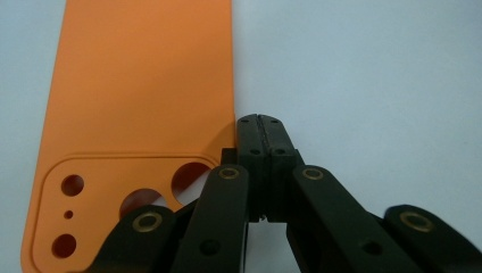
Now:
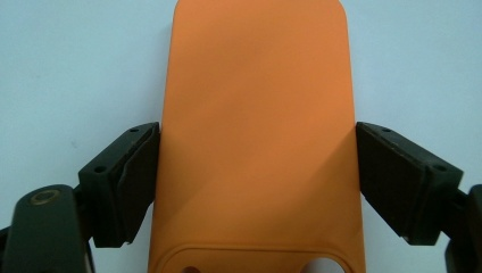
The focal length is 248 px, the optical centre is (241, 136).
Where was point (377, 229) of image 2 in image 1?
hidden
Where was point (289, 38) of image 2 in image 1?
out of view
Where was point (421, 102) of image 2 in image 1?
[303, 55]
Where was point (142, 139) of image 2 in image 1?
on the gripper
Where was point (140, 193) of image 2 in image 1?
on the gripper
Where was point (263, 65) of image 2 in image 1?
out of view
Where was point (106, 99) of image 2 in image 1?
out of view
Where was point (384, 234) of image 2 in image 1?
hidden
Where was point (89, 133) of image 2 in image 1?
out of view
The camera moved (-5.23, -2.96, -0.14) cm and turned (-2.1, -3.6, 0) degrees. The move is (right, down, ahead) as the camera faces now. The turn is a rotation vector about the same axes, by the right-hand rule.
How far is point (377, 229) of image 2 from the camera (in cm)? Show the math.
Same point in image 1: hidden, so can't triangulate
Depth by eye ≈ 11.2 cm
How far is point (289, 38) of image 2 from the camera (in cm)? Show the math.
Same point in image 1: out of view, so can't triangulate
Depth by eye ≈ 9.5 cm
